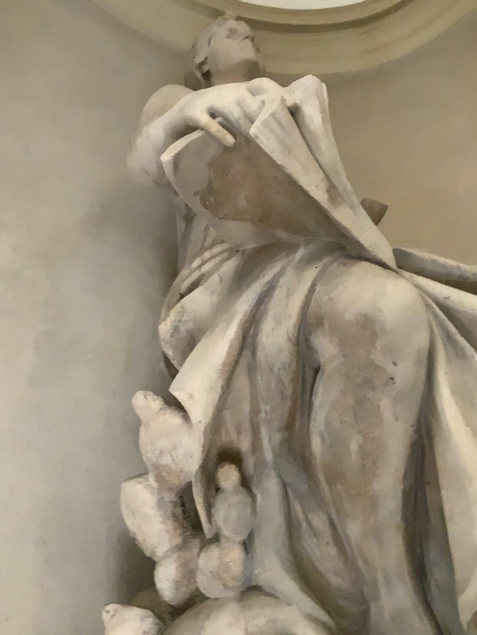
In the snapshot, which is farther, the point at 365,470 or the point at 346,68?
the point at 346,68

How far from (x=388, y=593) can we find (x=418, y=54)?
357 centimetres

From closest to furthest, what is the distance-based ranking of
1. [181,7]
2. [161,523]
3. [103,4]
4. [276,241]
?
[161,523], [276,241], [103,4], [181,7]

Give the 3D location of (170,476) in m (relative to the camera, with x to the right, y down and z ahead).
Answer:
(-0.17, 0.39, 1.48)

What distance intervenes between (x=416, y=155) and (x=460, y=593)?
2.95 metres

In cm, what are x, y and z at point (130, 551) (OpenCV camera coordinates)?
(-35, 76, 196)

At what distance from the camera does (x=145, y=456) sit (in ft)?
4.98

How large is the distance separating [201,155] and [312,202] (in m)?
0.30

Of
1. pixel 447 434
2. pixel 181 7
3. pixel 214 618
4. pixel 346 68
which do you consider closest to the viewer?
pixel 447 434

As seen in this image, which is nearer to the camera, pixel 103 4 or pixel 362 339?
pixel 362 339

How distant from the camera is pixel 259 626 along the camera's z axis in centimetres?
135

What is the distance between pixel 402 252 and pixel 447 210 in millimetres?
1902

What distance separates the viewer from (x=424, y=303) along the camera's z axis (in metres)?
1.36

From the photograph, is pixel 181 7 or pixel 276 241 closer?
pixel 276 241

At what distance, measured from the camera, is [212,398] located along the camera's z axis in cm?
136

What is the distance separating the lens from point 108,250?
2.52 meters

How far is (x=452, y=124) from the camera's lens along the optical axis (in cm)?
357

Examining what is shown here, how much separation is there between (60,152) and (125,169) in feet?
1.29

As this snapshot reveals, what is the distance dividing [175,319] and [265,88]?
0.68 m

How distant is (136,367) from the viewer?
2.34 m

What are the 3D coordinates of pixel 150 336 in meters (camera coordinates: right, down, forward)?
(-0.36, 0.08, 2.45)

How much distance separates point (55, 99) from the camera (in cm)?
268

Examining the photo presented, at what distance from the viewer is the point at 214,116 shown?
1438 millimetres
